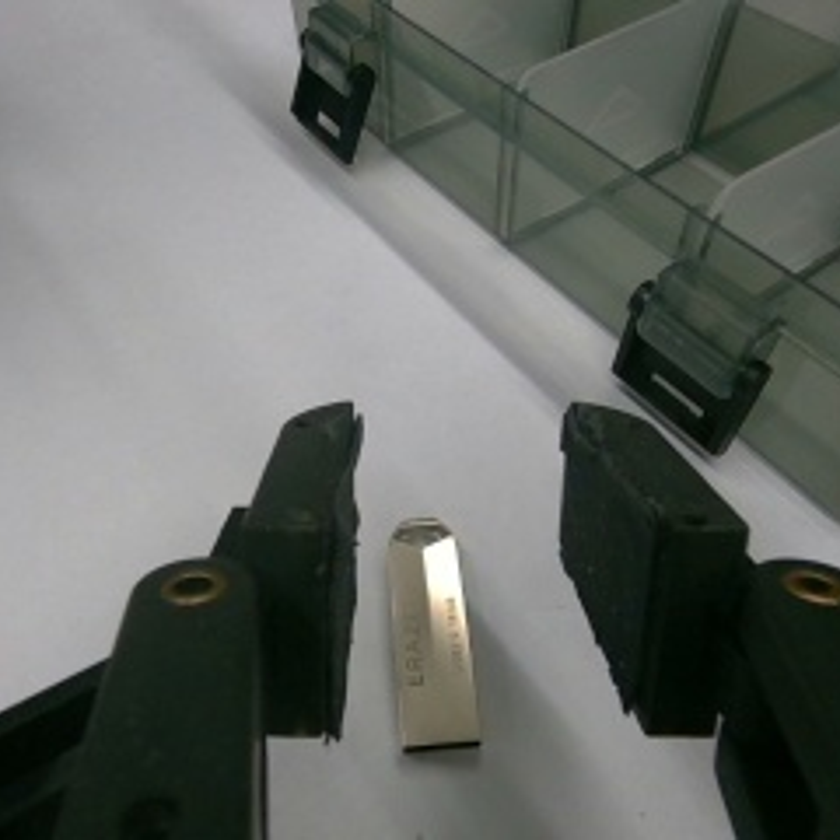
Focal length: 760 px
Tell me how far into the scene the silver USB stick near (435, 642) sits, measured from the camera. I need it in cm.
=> Approximately 12.3 centimetres.
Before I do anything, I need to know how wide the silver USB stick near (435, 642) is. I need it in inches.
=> Approximately 0.5 inches.
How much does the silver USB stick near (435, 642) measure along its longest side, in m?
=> Approximately 0.038 metres.
